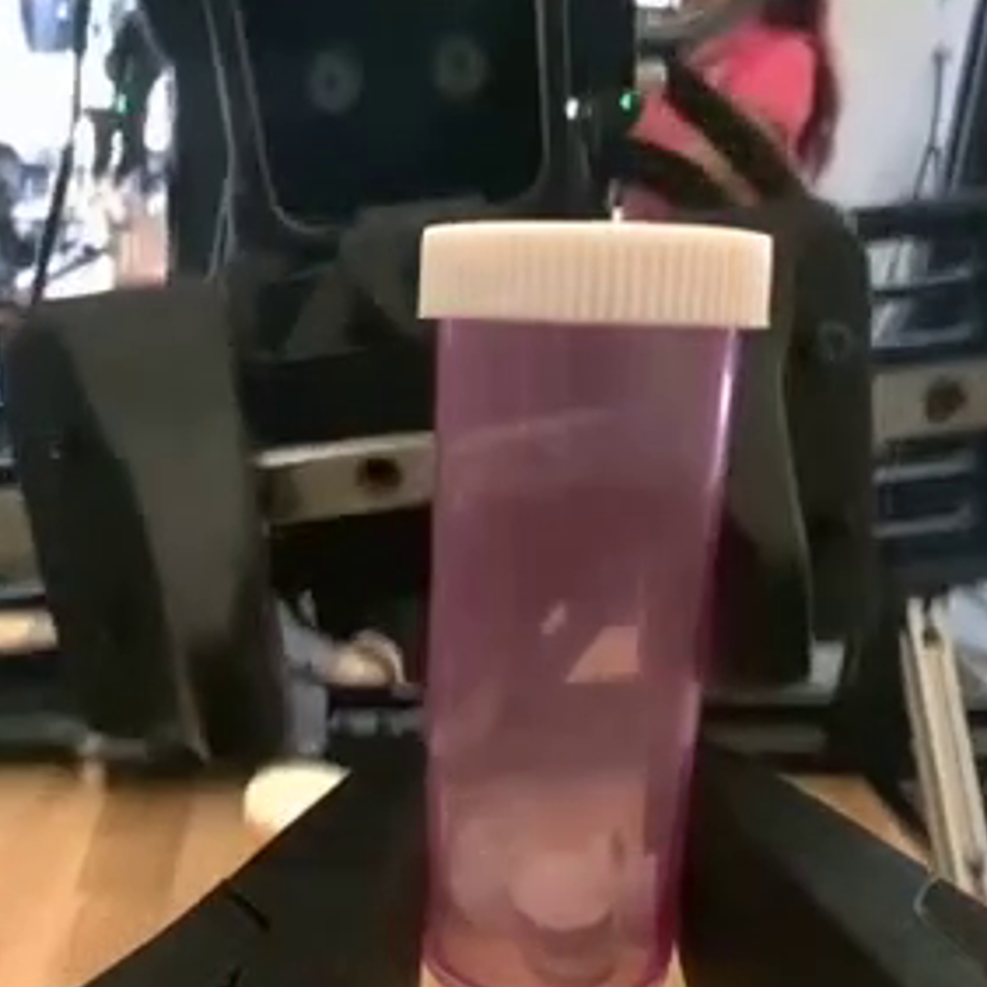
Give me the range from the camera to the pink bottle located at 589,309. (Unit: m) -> 0.083 metres
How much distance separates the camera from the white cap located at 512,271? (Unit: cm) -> 8.4 centimetres
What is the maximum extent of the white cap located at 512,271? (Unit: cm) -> 2.6 centimetres
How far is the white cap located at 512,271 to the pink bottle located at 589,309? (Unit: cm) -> 0.6 centimetres
